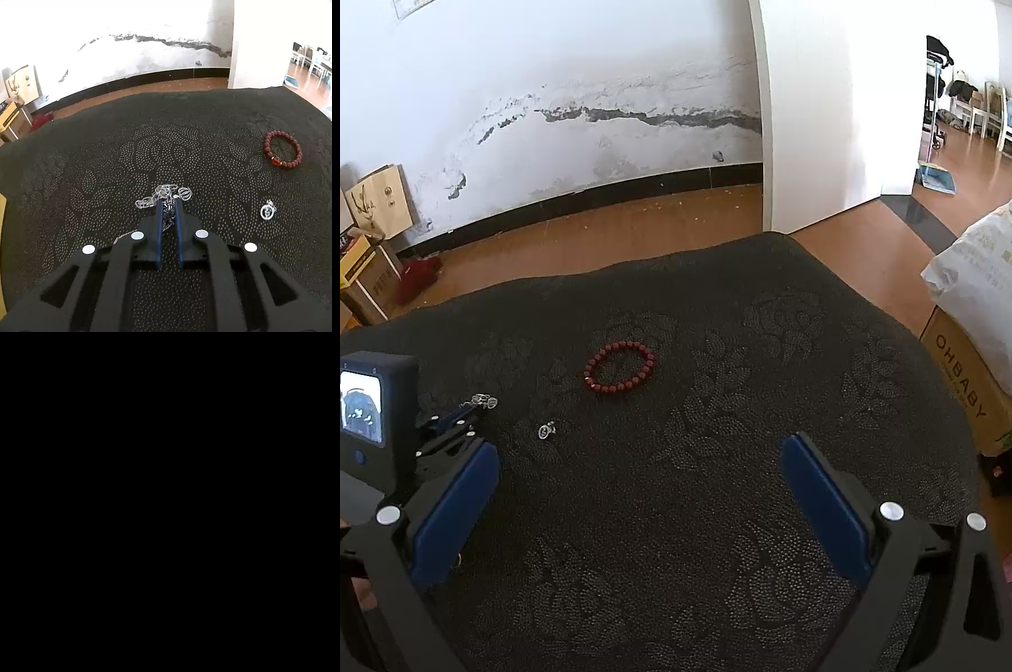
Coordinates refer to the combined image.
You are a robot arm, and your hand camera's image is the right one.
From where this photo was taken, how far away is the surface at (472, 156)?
Estimated at 122.2 cm.
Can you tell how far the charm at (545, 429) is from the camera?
Maybe 30.1 cm.
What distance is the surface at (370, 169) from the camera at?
That's 106.3 cm.
